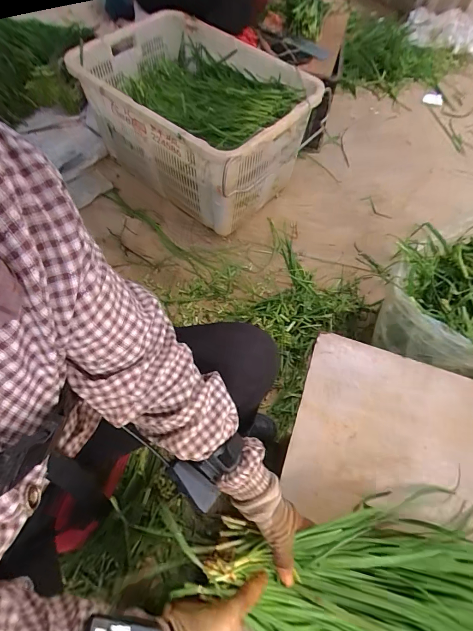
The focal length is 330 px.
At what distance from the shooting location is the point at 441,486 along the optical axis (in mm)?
530

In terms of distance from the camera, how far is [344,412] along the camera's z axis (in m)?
0.59

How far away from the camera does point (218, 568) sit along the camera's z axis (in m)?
0.40

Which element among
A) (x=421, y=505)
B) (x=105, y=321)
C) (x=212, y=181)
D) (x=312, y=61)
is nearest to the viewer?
(x=105, y=321)

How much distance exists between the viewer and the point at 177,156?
2.915 ft

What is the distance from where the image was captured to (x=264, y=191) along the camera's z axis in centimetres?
105.6

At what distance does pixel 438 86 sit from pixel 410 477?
6.090 ft

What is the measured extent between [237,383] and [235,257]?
67.2cm

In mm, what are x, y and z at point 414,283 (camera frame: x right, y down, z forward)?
(455, -82, 844)

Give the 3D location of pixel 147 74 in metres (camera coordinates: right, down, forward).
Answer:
(-0.279, -0.759, 1.046)

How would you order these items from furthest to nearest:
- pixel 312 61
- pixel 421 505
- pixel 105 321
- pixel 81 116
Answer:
pixel 81 116
pixel 312 61
pixel 421 505
pixel 105 321

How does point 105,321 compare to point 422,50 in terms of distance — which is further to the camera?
point 422,50

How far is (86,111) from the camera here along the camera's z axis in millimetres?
1225

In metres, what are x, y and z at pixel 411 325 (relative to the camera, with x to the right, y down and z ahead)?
(0.407, 0.024, 0.768)

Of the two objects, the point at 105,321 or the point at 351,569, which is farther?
the point at 351,569

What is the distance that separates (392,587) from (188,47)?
1396mm

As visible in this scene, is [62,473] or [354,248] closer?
[62,473]

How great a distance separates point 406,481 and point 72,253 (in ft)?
1.92

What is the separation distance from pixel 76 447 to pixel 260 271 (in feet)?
2.53

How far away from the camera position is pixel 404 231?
3.789 ft

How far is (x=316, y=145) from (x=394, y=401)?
1.06 metres

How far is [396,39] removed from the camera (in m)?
1.51

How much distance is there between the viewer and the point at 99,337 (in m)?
0.29
